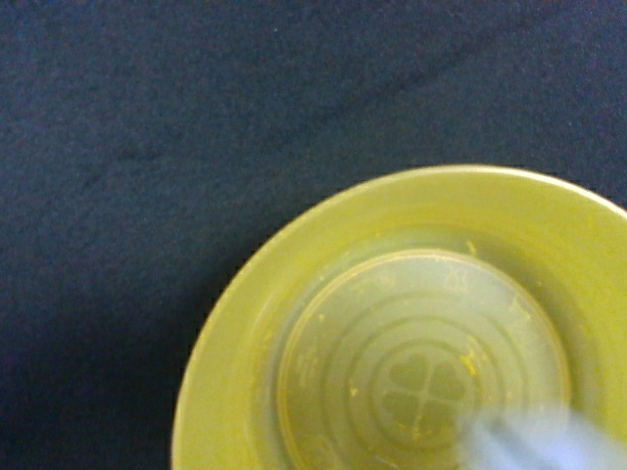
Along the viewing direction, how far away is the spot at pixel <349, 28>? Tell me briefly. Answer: The spot at pixel <349, 28> lies at roughly 17.3 centimeters from the camera.
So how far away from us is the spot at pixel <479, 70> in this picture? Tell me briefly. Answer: From the lens, the spot at pixel <479, 70> is about 17.3 centimeters away.
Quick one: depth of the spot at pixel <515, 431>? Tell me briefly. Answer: The spot at pixel <515, 431> lies at roughly 17.2 centimeters from the camera.
